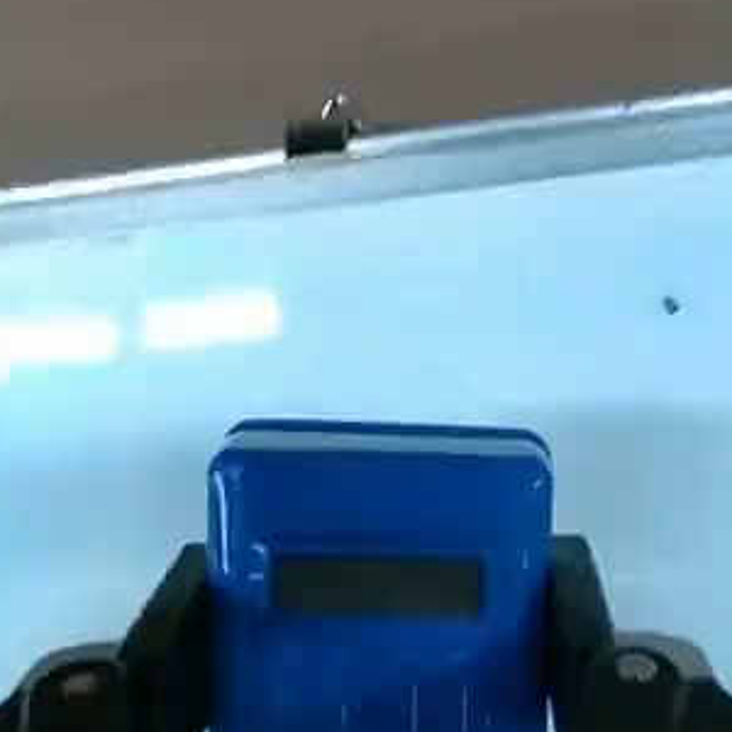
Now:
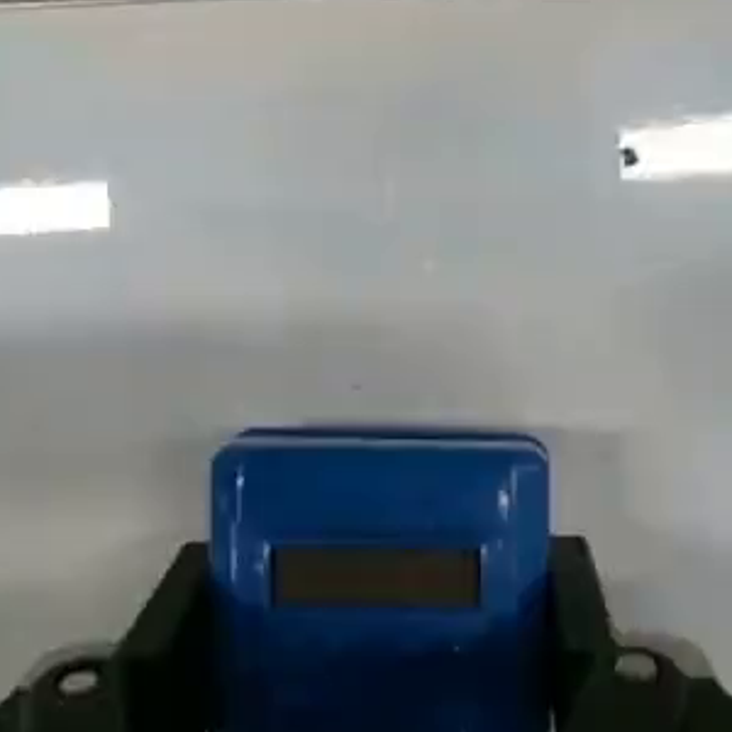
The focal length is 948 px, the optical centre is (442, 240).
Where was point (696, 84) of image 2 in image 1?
[721, 241]
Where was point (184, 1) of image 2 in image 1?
[317, 207]
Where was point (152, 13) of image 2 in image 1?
[294, 218]
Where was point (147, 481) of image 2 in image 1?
hidden
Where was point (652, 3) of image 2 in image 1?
[679, 179]
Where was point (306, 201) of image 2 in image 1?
[418, 355]
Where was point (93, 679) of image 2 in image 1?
on the gripper
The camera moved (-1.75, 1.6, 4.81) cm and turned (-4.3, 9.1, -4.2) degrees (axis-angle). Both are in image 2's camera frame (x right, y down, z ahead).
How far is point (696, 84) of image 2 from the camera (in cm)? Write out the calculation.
In image 1: (721, 241)
Lens distortion: small
Without the rotation = (721, 241) rotated by (4.3, -9.1, 4.2) degrees = (566, 185)
Parallax in x = 566 − 696 = -130 px
Pixels from centre = 566 − 442 = 124 px
Depth = (focal length × move right − pixels from centre × move ahead) ÷ parallax = (948 × (-1.75) − 124 × 4.81) ÷ (-130) = (-1659 − 596.44) ÷ (-130) = -2255.44 ÷ (-130) = 17.3 cm
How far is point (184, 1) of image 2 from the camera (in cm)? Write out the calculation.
In image 1: (317, 207)
Lens distortion: small
Without the rotation = (317, 207) rotated by (4.3, -9.1, 4.2) degrees = (164, 118)
Parallax in y = 118 − 1 = 117 px
Pixels from centre = 118 − 240 = -122 px
Depth = (focal length × move down − pixels from centre × move ahead) ÷ parallax = (948 × 1.6 − (-122) × 4.81) ÷ 117 = (1516.8 − (-586.82)) ÷ 117 = 2103.62 ÷ 117 = 18.0 cm
